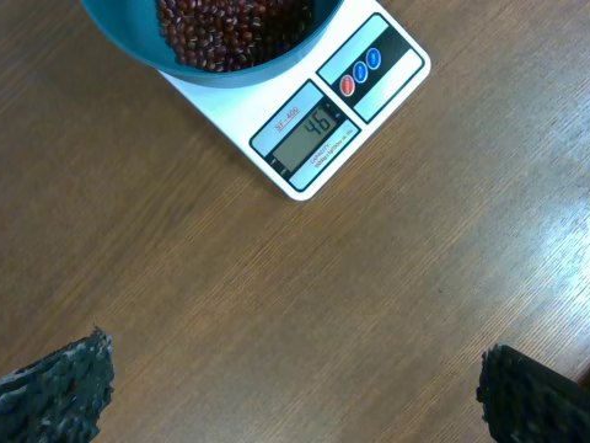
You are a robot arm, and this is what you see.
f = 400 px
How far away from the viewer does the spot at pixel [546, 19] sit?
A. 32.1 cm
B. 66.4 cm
A
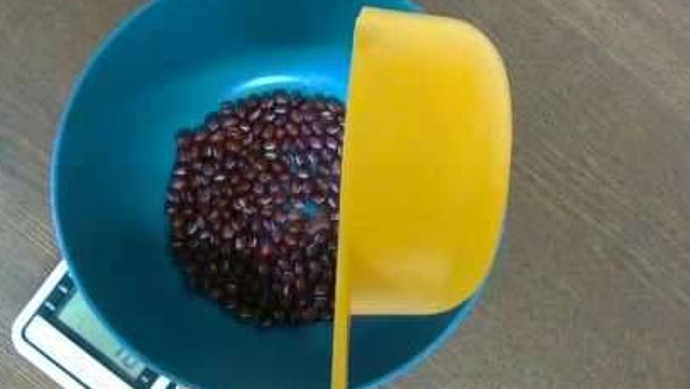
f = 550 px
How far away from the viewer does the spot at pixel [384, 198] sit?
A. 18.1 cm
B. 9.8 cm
B
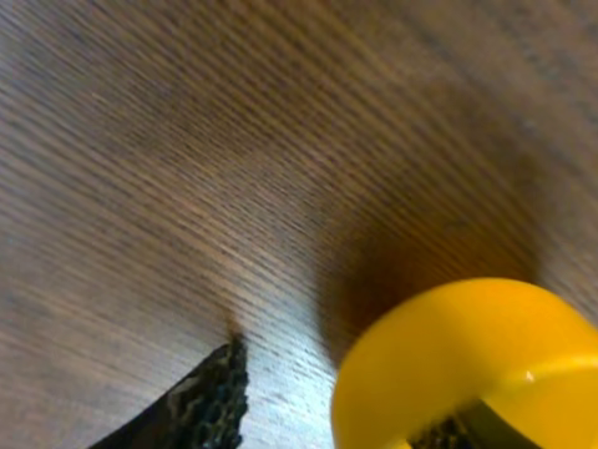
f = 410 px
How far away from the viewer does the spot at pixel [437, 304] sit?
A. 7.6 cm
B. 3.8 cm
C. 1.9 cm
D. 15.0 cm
A
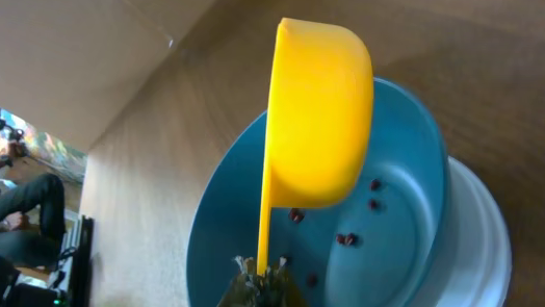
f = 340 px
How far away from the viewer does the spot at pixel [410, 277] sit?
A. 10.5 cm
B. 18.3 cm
B
